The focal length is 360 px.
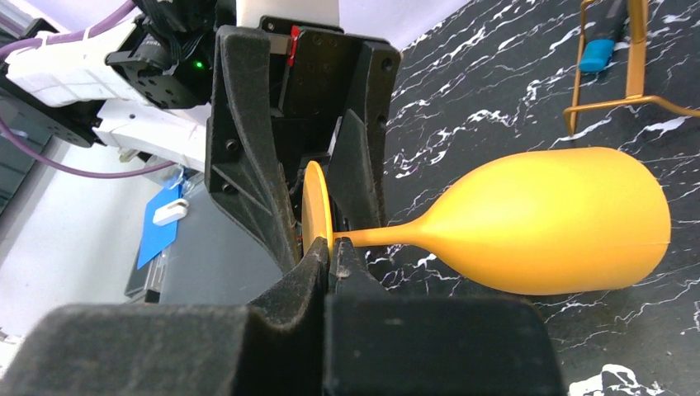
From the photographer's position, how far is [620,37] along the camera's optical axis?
15.75 inches

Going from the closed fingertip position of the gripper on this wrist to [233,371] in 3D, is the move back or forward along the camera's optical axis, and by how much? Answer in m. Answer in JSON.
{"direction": "back", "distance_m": 0.114}

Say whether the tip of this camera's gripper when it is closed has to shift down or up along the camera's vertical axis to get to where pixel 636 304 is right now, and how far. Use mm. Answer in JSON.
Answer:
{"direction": "down", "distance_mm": 65}

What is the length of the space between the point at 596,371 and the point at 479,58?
42.1 cm

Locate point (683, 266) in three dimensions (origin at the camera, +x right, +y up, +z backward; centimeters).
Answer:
(26.1, -5.1, -27.8)

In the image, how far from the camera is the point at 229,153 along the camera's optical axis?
0.197 m

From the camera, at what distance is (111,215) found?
2.228 meters

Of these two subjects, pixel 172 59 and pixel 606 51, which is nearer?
pixel 172 59

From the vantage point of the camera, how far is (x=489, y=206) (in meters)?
0.167

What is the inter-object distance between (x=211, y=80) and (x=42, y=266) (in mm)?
2246

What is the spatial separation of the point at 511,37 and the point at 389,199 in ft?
0.943

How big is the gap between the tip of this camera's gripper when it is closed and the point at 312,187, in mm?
37

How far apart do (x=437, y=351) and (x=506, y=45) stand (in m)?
0.565

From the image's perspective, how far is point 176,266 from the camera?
0.791 m

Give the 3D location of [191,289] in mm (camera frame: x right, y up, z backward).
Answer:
(-314, -175, -706)

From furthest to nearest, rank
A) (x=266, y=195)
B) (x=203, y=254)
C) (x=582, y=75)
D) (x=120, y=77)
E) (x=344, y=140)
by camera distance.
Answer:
(x=203, y=254), (x=582, y=75), (x=120, y=77), (x=344, y=140), (x=266, y=195)

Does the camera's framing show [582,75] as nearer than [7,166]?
Yes

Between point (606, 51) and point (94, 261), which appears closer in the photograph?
point (606, 51)

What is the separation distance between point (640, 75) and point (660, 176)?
0.304ft

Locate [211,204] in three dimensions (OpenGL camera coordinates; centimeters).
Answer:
(-32.2, -0.6, -82.9)

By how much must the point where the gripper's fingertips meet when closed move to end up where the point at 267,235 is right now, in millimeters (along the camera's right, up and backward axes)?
(-38, -1, -45)

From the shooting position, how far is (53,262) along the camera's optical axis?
6.281 feet

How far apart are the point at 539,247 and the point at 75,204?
101.42 inches

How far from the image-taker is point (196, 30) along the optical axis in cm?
24.2

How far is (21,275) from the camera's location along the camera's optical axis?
1.794 metres

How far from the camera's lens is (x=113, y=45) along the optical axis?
11.87 inches

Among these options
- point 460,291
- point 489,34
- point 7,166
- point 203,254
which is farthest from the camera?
point 7,166
